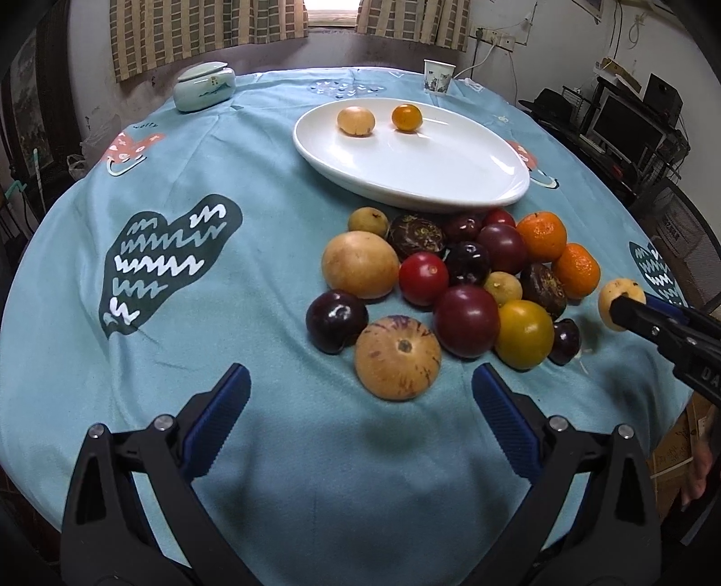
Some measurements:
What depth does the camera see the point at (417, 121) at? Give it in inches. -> Roughly 11.9 inches from the viewpoint.
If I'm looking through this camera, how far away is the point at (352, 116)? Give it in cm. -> It's roughly 27.9 centimetres from the lens.
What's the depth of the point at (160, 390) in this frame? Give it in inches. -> It's roughly 4.7 inches from the lens.
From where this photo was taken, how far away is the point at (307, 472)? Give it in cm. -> I'd say 10.5 centimetres.
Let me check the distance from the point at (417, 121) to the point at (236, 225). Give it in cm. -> About 25.5 centimetres, straight-line.
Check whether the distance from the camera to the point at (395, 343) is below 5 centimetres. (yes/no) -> no
